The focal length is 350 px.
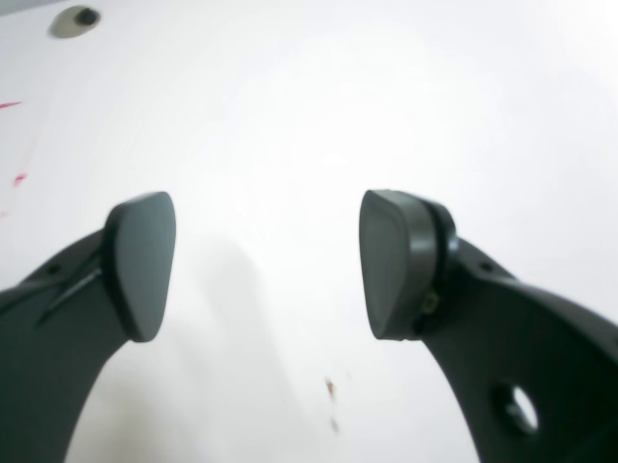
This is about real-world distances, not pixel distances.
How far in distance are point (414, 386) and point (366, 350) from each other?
0.088 ft

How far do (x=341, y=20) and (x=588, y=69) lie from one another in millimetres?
218

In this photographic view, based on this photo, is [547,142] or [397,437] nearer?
[397,437]

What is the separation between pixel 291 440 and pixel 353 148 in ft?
0.641

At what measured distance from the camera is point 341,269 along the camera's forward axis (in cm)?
21.1

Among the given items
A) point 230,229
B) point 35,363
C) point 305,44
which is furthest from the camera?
point 305,44

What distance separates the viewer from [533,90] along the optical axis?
0.903ft

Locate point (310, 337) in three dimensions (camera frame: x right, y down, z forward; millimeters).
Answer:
(0, 58, 190)

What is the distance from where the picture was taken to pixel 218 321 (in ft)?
0.659

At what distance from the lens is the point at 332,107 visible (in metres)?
0.295

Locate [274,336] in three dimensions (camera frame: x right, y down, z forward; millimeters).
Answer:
(-20, 58, 192)

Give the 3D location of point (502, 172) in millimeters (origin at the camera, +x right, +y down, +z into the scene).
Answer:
(123, -38, 236)

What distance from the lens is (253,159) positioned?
273 mm

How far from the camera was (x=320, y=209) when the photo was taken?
238 mm

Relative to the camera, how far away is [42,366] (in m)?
0.060

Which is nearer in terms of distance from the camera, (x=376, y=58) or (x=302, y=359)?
(x=302, y=359)

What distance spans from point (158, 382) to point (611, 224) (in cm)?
26.4

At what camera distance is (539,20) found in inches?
12.62

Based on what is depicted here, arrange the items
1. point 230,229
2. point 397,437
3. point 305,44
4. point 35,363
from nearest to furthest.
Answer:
point 35,363
point 397,437
point 230,229
point 305,44

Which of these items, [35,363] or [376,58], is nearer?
[35,363]

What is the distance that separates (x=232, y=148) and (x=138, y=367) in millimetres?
177

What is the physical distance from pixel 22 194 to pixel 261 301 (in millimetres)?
236

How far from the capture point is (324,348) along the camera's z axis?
0.609 ft
